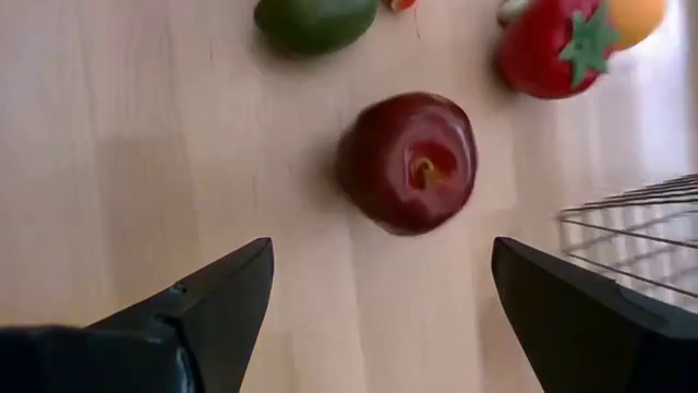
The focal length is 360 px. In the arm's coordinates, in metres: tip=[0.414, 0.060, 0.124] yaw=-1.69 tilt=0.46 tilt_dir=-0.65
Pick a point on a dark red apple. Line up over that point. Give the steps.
Dark red apple: at (409, 163)
Spot straight below the gripper: (317, 231)
Error right in the picture ≈ 0.031 m
Error up in the picture ≈ 0.036 m
Picture right, in the arm's axes = (cos(yaw), sin(yaw)) = (cos(-1.69), sin(-1.69)) = (-0.119, -0.993)
Picture up, in the arm's axes = (-sin(yaw), cos(yaw)) = (0.993, -0.119)
Move = error right × picture right + error up × picture up = 0.031 × (-0.119, -0.993) + 0.036 × (0.993, -0.119) = (0.032, -0.035) m
Target = tip + move = (0.414, 0.060) + (0.032, -0.035) = (0.446, 0.025) m
Length of the move = √(0.032² + (-0.035)²) = 0.047 m
Lined up before the move (within 0.02 m)? 0.047 ≥ 0.02, so no
